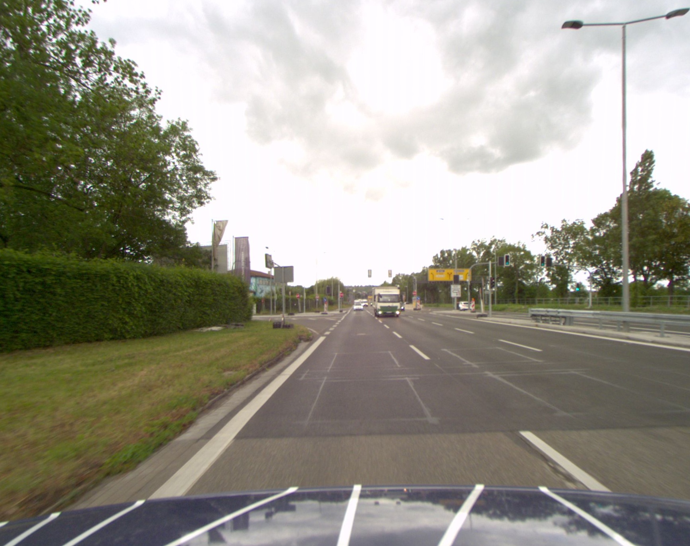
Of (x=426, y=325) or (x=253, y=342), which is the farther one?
(x=426, y=325)

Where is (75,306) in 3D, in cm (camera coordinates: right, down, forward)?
(-822, 105, 1135)

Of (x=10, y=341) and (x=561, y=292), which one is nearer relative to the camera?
(x=10, y=341)

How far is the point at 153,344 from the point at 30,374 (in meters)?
5.40

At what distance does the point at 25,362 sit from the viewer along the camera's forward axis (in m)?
9.30

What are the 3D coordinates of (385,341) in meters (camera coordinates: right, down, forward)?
(1.69, 2.84, 14.64)

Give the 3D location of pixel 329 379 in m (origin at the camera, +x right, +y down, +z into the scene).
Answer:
(-0.31, 2.35, 7.79)

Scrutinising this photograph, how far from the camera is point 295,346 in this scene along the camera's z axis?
1342 centimetres

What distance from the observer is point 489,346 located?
1207 cm

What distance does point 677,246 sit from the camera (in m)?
35.8

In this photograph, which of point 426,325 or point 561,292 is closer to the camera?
point 426,325

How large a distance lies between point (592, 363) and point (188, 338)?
14.6m

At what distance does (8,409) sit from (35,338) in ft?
20.0

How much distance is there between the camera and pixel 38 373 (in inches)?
312

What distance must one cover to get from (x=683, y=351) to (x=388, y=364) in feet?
26.9

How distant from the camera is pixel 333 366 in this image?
373 inches

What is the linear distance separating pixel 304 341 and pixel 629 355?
11229 millimetres

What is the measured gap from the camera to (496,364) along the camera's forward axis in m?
8.80

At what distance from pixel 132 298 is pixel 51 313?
312cm

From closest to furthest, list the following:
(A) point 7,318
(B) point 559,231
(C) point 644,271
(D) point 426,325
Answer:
1. (A) point 7,318
2. (D) point 426,325
3. (C) point 644,271
4. (B) point 559,231

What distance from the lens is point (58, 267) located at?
1101 centimetres

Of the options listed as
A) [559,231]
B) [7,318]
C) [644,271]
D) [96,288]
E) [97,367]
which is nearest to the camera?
[97,367]

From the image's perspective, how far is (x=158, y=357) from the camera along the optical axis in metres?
9.90
